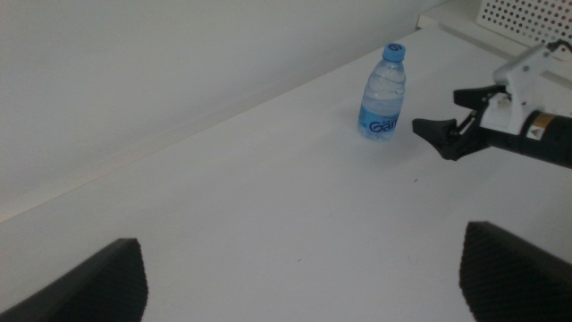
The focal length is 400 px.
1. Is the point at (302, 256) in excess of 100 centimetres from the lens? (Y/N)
N.
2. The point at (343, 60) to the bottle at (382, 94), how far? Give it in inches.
They're about 11.1 inches apart.
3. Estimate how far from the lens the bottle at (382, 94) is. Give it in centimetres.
Roughly 62.6 centimetres from the viewpoint.
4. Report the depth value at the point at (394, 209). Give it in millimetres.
I'd estimate 572 millimetres.
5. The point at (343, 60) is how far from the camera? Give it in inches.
Estimated at 34.7 inches.
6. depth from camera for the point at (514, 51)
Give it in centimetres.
Roughly 84.7 centimetres from the viewpoint.
